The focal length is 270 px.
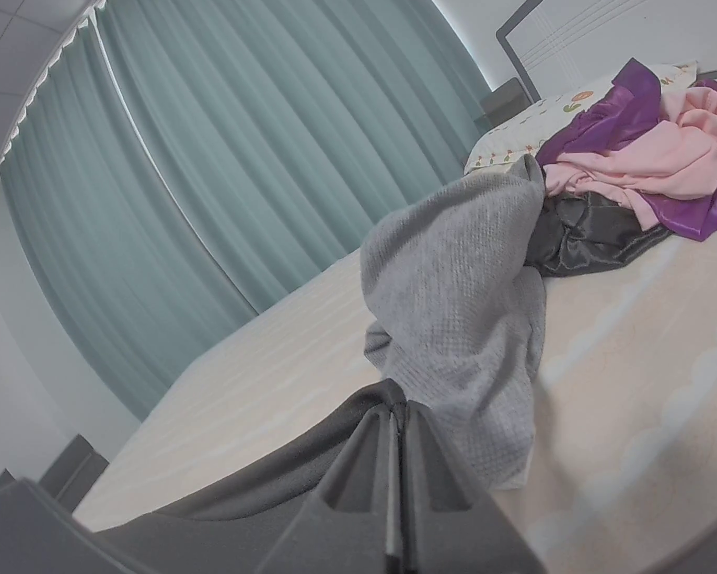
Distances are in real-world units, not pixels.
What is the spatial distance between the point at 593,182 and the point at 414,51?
1394 mm

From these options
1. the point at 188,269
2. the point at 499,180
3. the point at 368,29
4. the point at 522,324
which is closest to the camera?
the point at 522,324

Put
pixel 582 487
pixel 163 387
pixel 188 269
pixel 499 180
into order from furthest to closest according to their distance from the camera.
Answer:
1. pixel 163 387
2. pixel 188 269
3. pixel 499 180
4. pixel 582 487

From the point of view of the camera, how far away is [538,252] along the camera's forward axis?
208mm

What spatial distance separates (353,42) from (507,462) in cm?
157.9

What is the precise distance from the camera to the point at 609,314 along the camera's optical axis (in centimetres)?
13.8

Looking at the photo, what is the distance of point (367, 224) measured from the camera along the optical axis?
1.331 metres

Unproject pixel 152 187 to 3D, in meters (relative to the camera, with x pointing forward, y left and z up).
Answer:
(1.262, 1.158, 0.521)

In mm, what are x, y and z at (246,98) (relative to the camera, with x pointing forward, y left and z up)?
(1120, 582, 913)

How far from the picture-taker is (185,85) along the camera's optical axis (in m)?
1.084

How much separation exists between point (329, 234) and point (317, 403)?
1131 millimetres

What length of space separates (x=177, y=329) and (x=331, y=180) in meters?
1.308

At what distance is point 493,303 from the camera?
14.6cm

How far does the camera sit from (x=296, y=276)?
4.657 ft

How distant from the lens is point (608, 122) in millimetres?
150

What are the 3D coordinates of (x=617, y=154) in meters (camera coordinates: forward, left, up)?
(0.152, -0.220, 0.112)

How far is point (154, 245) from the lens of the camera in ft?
4.493

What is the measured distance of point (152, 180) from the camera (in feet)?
4.095

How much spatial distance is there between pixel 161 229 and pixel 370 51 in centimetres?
145.1

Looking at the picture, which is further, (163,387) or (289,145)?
(163,387)

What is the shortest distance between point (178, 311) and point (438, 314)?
70.20 inches

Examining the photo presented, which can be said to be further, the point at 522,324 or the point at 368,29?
the point at 368,29

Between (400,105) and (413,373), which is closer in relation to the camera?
(413,373)
